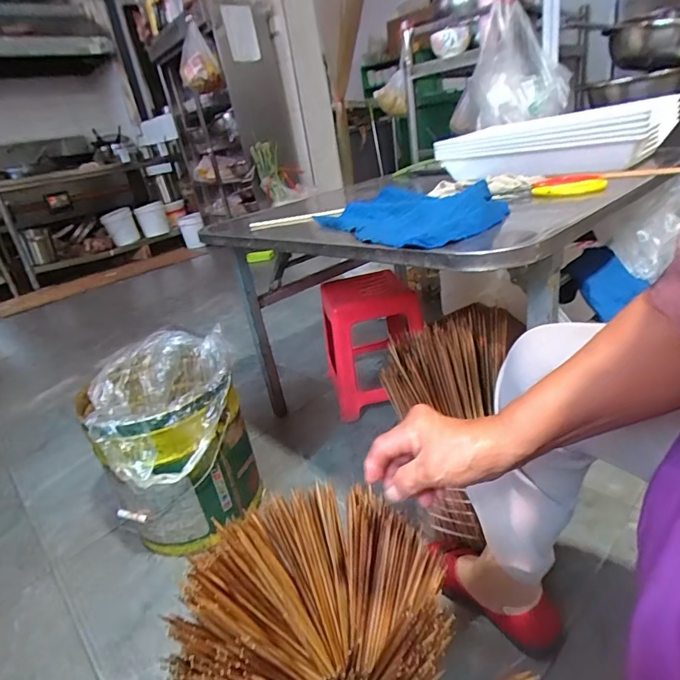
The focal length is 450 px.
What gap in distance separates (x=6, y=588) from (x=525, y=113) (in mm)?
1618

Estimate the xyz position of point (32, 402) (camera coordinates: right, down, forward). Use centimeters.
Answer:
(-112.9, 23.0, 164.2)

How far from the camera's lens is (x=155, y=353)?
0.97 m

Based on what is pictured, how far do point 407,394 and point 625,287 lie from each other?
40.7 centimetres

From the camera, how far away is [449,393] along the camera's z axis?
2.272 feet

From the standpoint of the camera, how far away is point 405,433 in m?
0.36

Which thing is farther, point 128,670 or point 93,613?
point 93,613

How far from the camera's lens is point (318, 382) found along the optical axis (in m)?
1.39

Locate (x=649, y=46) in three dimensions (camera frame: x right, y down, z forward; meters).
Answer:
(0.799, -0.758, 1.158)

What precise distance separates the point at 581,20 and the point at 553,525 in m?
1.86

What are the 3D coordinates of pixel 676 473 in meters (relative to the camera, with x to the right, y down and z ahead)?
(0.298, 0.118, 0.396)

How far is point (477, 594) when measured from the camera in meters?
0.63

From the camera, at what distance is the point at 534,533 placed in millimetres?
558

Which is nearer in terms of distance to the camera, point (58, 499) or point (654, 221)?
point (654, 221)

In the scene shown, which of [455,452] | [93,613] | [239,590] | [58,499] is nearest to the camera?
[455,452]

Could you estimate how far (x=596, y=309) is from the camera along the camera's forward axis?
0.73 metres

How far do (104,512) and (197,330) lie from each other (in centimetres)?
127.1

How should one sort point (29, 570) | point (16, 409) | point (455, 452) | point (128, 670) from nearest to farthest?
point (455, 452), point (128, 670), point (29, 570), point (16, 409)

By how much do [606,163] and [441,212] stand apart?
48.0 centimetres

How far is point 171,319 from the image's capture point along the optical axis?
2.28 m

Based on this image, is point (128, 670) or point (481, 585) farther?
point (128, 670)

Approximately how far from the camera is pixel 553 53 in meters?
1.22

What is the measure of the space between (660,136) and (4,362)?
8.765 ft
